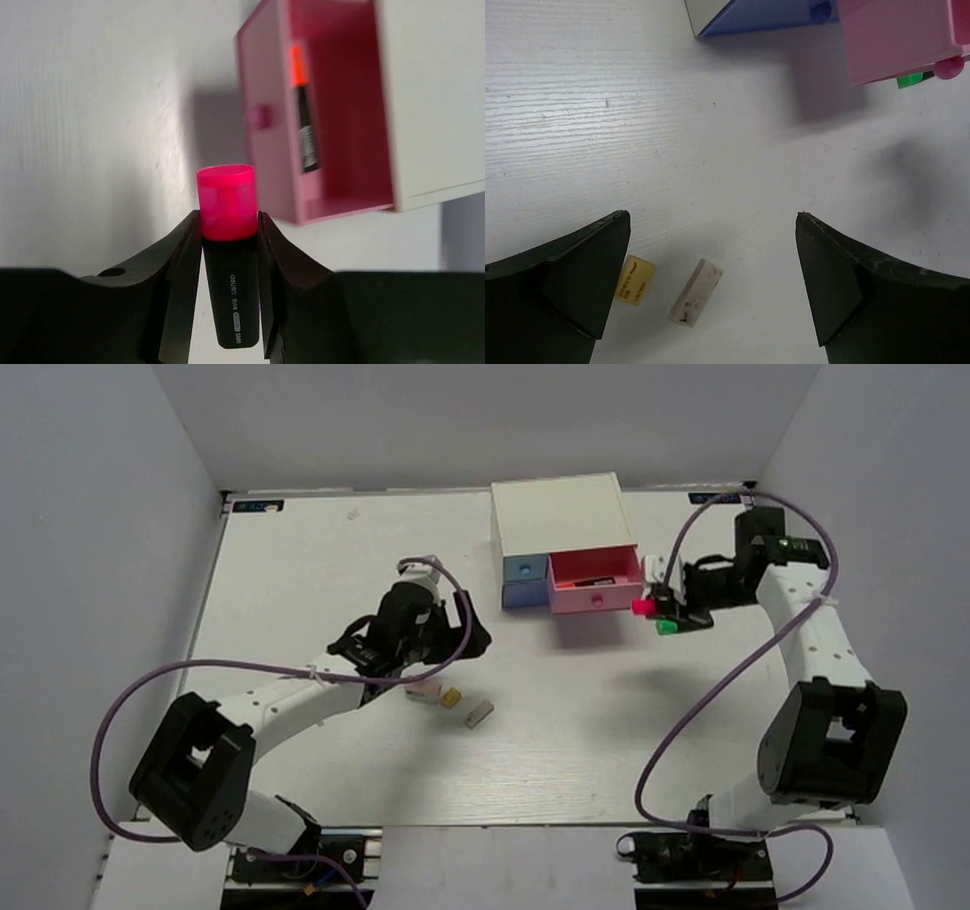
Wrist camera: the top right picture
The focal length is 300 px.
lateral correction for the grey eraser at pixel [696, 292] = Left.
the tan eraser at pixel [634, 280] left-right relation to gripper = Left.
